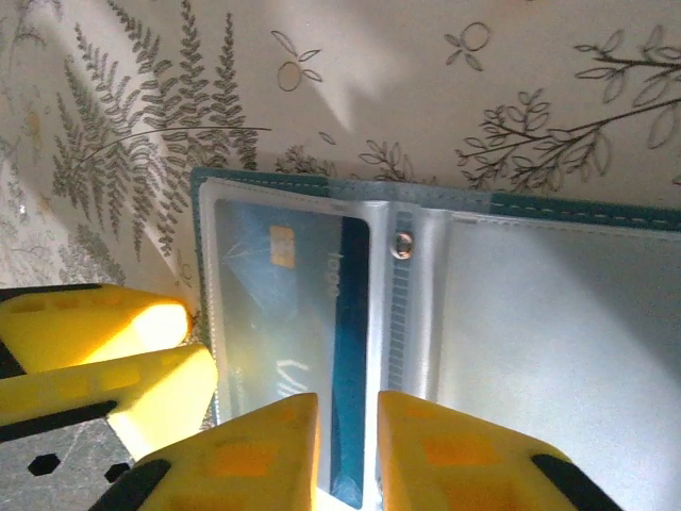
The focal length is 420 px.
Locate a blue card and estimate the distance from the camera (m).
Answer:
[288, 320], 0.132 m

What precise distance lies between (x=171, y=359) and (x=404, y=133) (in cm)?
9.3

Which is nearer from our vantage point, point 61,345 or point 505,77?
point 505,77

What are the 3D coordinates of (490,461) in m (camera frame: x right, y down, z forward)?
(0.023, 0.032, 0.064)

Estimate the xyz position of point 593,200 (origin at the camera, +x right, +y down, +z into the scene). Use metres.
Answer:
(0.049, -0.011, 0.080)

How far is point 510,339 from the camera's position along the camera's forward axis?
0.310ft

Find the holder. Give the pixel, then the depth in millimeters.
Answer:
(553, 203), 84 millimeters

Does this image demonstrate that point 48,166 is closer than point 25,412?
No

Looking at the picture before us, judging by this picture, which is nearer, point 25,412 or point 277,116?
point 25,412

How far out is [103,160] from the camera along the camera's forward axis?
0.183 metres

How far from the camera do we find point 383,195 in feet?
0.340

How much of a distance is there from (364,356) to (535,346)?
0.045 metres

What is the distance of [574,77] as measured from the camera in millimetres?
78

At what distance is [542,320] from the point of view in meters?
0.090

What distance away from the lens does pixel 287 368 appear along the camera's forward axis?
0.451 ft

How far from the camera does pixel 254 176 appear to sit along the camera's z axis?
0.131 meters

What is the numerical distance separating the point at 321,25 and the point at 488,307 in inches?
3.23

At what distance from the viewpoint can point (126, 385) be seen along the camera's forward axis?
0.110 m

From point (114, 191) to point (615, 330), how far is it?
191 mm
